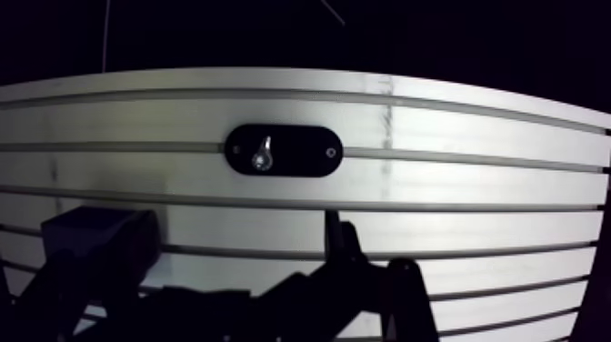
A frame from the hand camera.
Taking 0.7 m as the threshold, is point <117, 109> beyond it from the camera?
no
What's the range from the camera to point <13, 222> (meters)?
about 0.315 m
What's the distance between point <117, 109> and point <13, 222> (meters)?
about 0.211 m
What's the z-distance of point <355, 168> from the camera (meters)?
about 0.317 m
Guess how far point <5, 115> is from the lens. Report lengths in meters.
about 0.295 m
